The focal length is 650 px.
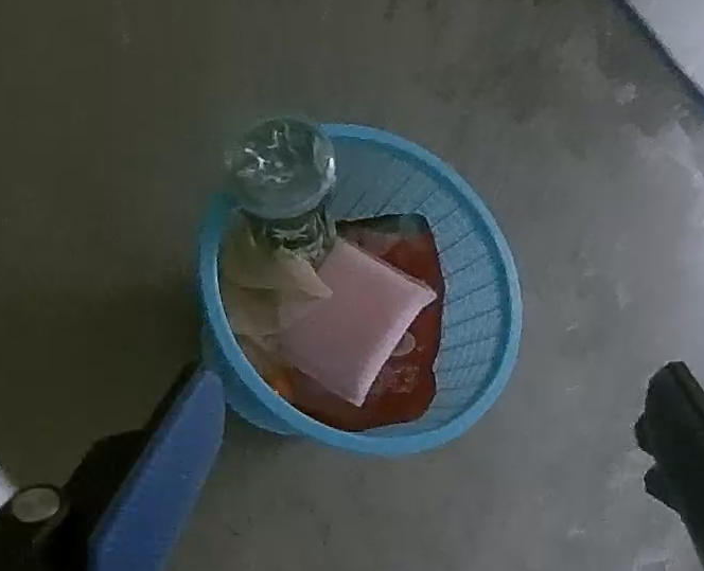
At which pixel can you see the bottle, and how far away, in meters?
(284, 176), 0.415 meters

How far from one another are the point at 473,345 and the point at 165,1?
53.4cm

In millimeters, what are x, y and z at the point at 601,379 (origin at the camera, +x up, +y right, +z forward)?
(-126, 316, 791)

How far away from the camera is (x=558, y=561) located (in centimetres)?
68.1

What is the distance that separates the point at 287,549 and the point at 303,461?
3.43 inches

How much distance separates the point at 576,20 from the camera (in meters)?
1.032

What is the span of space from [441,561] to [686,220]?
27.39 inches

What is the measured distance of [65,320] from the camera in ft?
1.831

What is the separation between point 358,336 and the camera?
0.444 metres

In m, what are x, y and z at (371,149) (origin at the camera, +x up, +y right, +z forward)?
(0.106, 0.015, 0.505)

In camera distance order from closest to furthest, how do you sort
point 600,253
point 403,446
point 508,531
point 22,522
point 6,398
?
point 22,522 → point 403,446 → point 6,398 → point 508,531 → point 600,253

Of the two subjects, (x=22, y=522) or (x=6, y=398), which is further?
(x=6, y=398)

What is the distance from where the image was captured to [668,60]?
1127 mm

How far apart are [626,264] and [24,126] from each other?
2.596ft

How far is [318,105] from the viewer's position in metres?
0.748

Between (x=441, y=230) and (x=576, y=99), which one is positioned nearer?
(x=441, y=230)

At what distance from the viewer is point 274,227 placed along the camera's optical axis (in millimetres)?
428

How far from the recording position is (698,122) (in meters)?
1.097
